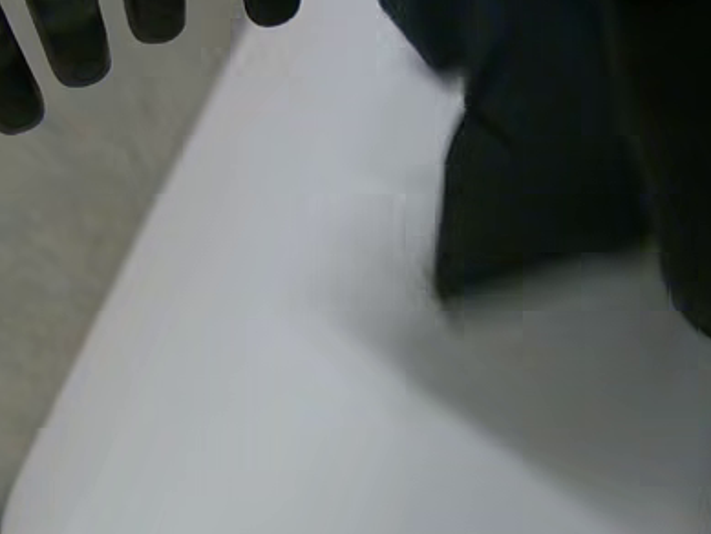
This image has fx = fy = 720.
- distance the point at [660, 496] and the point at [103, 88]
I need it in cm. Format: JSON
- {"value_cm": 51.7}
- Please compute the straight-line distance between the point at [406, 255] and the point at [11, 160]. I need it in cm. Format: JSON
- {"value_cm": 38.5}
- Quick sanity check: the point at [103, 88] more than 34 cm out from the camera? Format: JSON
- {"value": true}
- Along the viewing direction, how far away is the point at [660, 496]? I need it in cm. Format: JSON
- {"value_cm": 19.5}
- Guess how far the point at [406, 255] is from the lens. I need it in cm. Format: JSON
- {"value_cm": 31.9}
